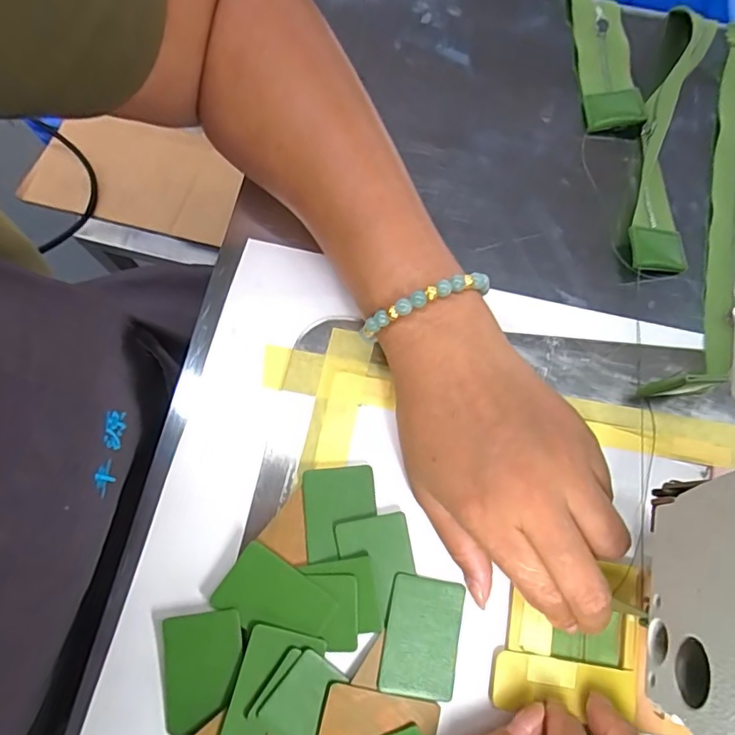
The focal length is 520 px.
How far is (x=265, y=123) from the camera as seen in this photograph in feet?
0.878

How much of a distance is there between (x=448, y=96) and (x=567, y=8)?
10.9 centimetres

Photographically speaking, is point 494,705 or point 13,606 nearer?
point 13,606

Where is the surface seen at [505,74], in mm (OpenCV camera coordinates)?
(90, -187, 346)

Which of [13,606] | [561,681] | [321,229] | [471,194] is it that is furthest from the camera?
[471,194]

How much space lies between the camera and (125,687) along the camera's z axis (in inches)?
9.46

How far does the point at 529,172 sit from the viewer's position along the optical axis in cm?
32.1

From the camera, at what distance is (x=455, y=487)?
21.5 cm

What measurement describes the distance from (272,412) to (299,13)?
7.86 inches

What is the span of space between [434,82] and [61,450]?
0.307m

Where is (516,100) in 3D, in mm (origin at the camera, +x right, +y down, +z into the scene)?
(95, -168, 338)

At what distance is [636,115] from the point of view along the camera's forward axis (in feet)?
1.060

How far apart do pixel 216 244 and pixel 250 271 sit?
213mm

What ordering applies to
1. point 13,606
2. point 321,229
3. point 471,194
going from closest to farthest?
point 13,606, point 321,229, point 471,194

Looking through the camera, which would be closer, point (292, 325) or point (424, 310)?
point (424, 310)

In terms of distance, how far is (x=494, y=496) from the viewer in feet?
0.679

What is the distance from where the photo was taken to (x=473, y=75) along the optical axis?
35.0 cm

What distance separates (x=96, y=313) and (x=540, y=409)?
0.632 ft

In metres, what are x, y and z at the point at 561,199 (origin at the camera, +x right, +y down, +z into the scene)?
(0.118, -0.101, 0.317)

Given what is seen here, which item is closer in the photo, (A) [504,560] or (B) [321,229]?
(A) [504,560]

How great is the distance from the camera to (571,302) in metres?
0.292

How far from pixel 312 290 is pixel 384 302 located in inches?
2.77

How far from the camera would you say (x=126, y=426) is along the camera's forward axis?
9.95 inches
